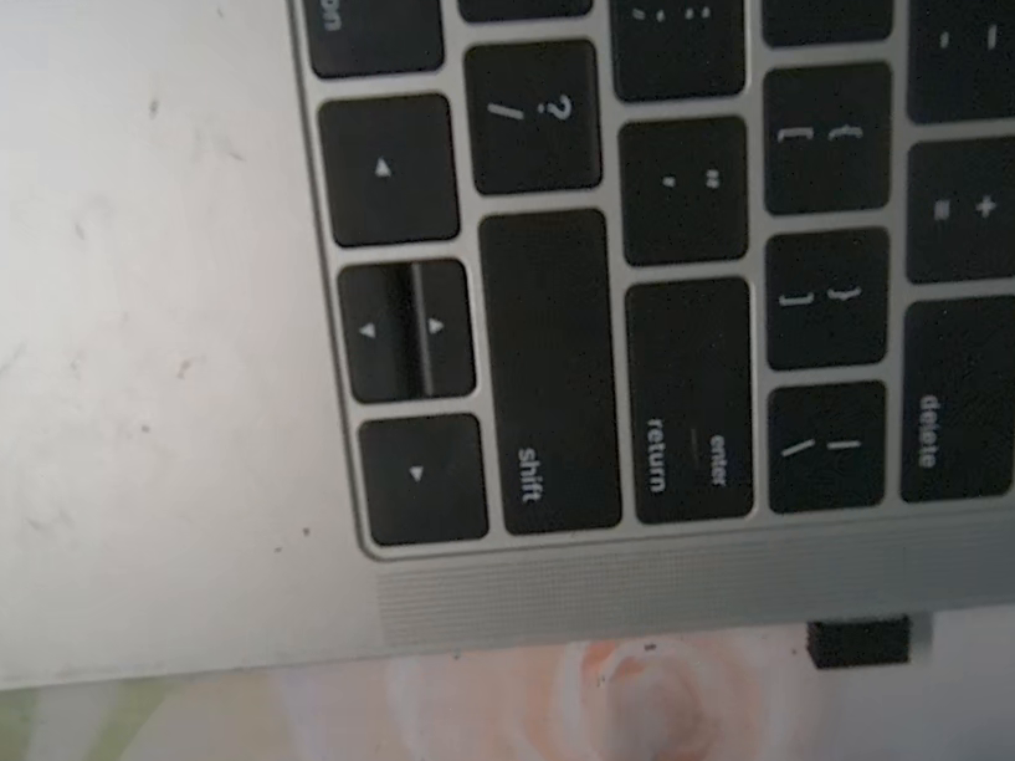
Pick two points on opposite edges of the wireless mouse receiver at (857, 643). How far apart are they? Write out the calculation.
Actual span ≈ 1.7 cm
Opposite edges: (806, 647), (910, 640)
Apparent span = √((910 − 806)² + (647 − 640)²) = 104 px
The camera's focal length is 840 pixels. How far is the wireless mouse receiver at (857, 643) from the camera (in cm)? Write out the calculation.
Depth = focal length × actual span ÷ apparent span = 840 × 1.7 ÷ 104 = 13.7 cm
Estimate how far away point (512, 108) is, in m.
0.11
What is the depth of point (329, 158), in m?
0.11
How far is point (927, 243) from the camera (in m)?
0.11
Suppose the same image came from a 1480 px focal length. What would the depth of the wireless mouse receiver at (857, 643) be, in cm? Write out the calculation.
Depth = focal length × actual span ÷ apparent span = 1480 × 1.7 ÷ 104 = 24.2 cm
